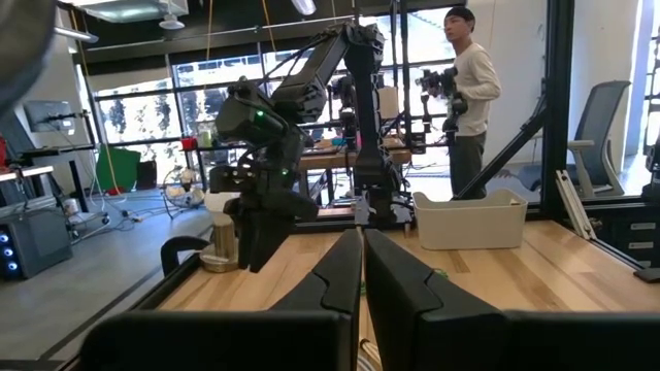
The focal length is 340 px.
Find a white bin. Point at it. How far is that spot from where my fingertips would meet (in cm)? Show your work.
Where the fingertips would meet: pixel (363, 247), depth ≈ 11.0 cm
White bin: pixel (475, 223), depth ≈ 59.5 cm
Ahead = object depth - fingertip depth = 59.5 - 11.0 = 48.5 cm
Right of the fingertips ≈ 24.6 cm
Down from the fingertips ≈ 4.2 cm
Total distance = √(ahead² + right² + down²) = √(48.5² + 24.6² + 4.2²) = 54.5 cm
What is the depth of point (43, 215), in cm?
293.7
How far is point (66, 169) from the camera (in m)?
3.704
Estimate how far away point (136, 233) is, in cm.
372.6
